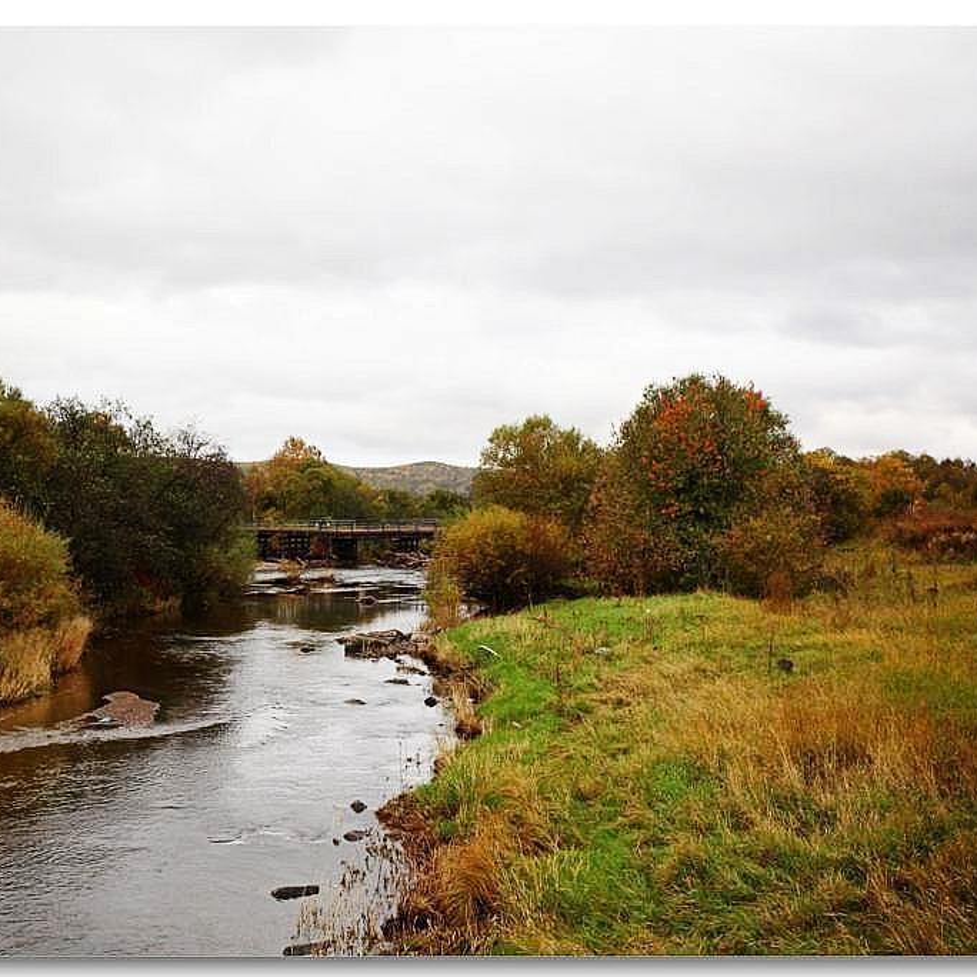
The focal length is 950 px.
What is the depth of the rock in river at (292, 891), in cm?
784.4
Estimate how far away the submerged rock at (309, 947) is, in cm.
679.7
